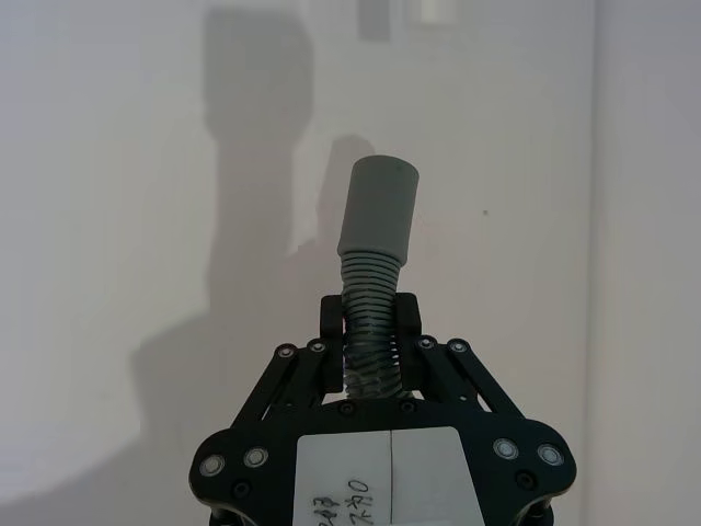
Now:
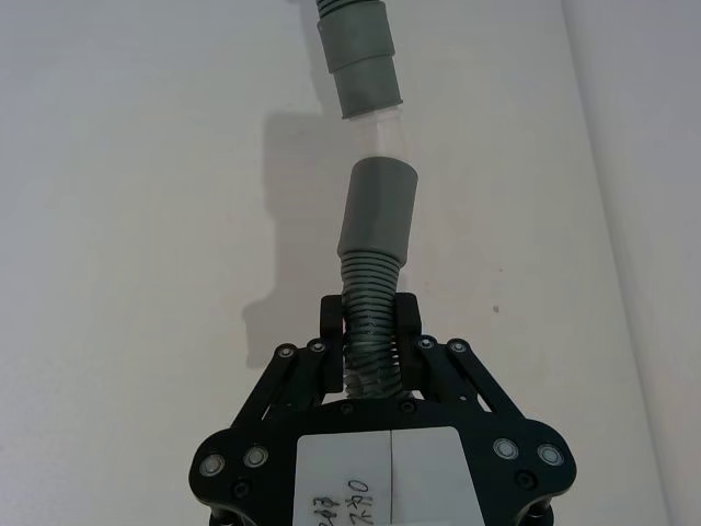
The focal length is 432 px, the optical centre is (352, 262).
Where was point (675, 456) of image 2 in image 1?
[606, 352]
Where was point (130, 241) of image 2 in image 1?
[120, 17]
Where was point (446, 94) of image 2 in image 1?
out of view
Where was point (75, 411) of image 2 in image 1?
[45, 209]
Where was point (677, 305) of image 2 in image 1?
[642, 223]
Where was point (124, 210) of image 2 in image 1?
out of view
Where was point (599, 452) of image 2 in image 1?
[551, 340]
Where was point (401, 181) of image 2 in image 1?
moved
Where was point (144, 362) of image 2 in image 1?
[130, 168]
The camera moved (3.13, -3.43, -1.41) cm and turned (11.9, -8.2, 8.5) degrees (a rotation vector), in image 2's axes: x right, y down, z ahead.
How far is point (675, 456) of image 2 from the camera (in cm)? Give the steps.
In image 1: (606, 352)
Lens distortion: small
Without the rotation = (606, 352) rotated by (-11.9, 8.2, -8.5) degrees = (738, 415)
Disparity in x = 738 - 675 = 63 px
Pixels from centre = 738 - 352 = 386 px
Depth = (focal length * move right - pixels from centre * move ahead) / disparity = (432 * 3.13 - 386 * (-1.41)) / 63 = (1352.16 - (-544.26)) / 63 = 1896.42 / 63 = 30.1 cm
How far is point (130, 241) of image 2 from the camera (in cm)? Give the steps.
In image 1: (120, 17)
Lens distortion: small
Without the rotation = (120, 17) rotated by (-11.9, 8.2, -8.5) degrees = (186, 162)
Disparity in y = 162 - 241 = -79 px
Pixels from centre = 162 - 262 = -100 px
Depth = (focal length * move down - pixels from centre * move ahead) / disparity = (432 * (-3.43) - (-100) * (-1.41)) / (-79) = (-1481.76 - 141) / (-79) = -1622.76 / (-79) = 20.5 cm
